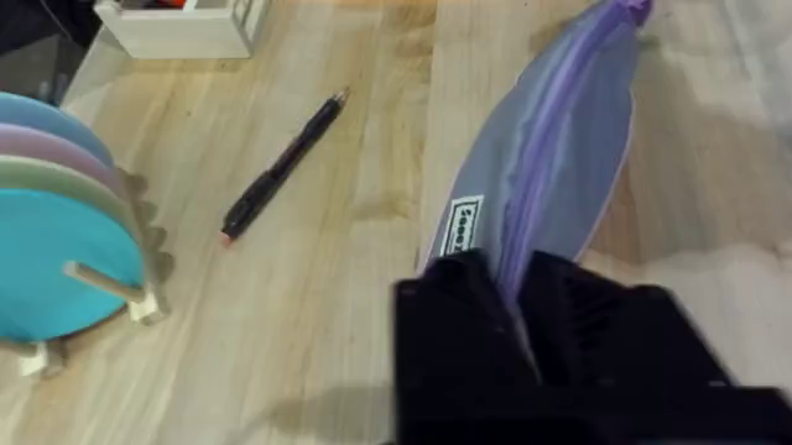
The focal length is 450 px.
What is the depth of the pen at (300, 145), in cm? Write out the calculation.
Physical size ~ 14.3 cm
Opposite edges: (225, 234), (346, 91)
Apparent size = sqrt((346 - 225)**2 + (234 - 91)**2) = 187 px
Distance from the camera = focal length * physical size / apparent size = 450 * 14.3 / 187 = 34.4 cm
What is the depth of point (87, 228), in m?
0.233
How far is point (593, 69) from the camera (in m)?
0.210
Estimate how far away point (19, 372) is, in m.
0.281
